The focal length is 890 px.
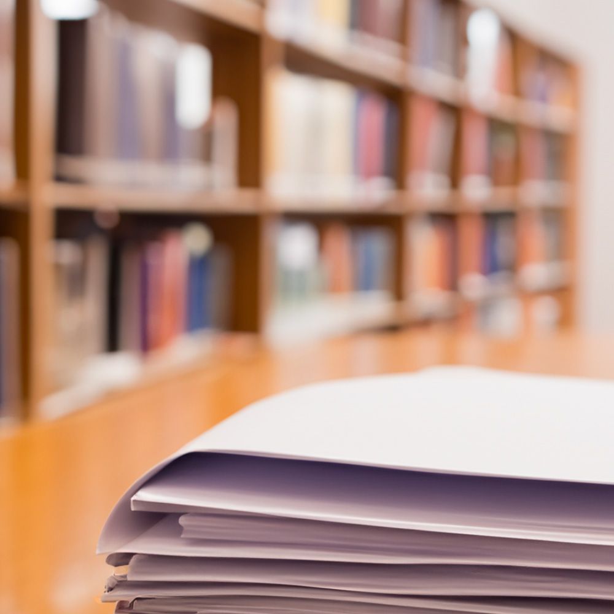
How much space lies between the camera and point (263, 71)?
6.93 ft

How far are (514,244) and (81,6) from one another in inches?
109

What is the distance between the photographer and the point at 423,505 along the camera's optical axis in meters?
0.33

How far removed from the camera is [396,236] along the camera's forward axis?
117 inches

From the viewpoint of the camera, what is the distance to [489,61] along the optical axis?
3.64 metres

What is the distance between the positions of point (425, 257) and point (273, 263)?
1032mm

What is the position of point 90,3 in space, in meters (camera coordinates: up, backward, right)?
(0.58, -1.70, -0.41)

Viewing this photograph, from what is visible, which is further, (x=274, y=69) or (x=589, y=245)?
(x=589, y=245)

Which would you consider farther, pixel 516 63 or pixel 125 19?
pixel 516 63

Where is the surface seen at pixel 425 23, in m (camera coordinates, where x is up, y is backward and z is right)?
(0.96, -3.02, 0.40)

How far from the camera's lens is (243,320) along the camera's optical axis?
2209 millimetres

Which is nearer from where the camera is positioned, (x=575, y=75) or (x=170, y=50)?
(x=170, y=50)

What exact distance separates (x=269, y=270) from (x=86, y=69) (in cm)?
79

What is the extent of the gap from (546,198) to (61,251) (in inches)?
129

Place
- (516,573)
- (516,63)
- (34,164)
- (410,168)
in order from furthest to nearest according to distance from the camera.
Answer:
(516,63) > (410,168) > (34,164) > (516,573)

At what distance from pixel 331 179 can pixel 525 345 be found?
157cm

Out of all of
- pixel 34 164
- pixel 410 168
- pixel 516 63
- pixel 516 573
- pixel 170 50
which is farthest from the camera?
pixel 516 63

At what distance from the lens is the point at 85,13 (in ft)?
5.50

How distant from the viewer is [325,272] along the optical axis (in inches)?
104

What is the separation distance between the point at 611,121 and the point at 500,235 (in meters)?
1.61

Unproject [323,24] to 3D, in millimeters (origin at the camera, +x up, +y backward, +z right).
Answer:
(761, -2396, 44)

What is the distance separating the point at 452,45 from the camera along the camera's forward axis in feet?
10.7

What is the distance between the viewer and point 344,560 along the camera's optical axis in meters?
0.32
